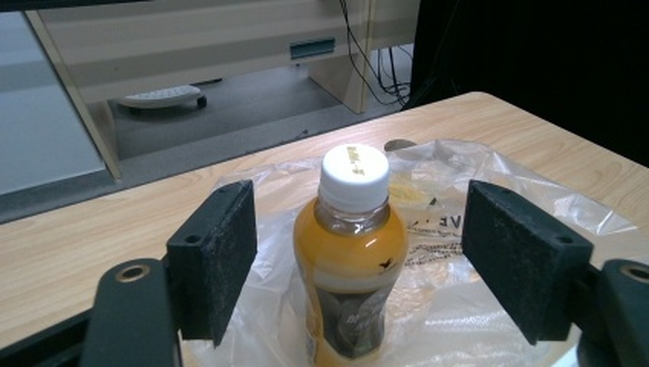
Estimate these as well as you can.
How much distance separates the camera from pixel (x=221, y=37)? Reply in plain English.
About 1.23m.
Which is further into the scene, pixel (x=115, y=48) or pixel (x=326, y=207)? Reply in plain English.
That's pixel (x=115, y=48).
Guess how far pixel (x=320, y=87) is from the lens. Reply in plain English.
Estimated at 1.99m.
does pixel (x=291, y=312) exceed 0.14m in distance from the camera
yes
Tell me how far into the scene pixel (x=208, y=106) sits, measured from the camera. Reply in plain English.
1.79m.
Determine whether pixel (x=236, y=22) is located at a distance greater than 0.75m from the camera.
yes
